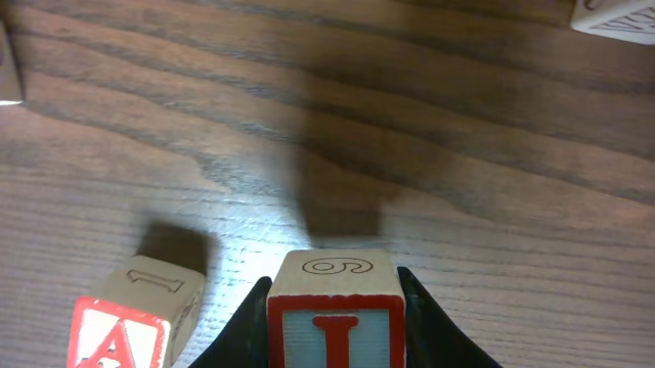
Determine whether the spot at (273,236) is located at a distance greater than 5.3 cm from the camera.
Yes.
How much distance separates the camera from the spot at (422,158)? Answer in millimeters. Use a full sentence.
Measured from the camera, the spot at (422,158) is 119 mm away.
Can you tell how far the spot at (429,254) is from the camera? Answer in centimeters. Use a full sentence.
From the lens, the spot at (429,254) is about 12.6 cm away.
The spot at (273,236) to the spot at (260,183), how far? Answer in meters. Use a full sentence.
Measured point to point, the spot at (273,236) and the spot at (260,183) are 0.021 m apart.
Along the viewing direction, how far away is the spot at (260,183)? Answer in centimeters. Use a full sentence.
The spot at (260,183) is at a depth of 12.2 cm.
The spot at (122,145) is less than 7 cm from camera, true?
No.
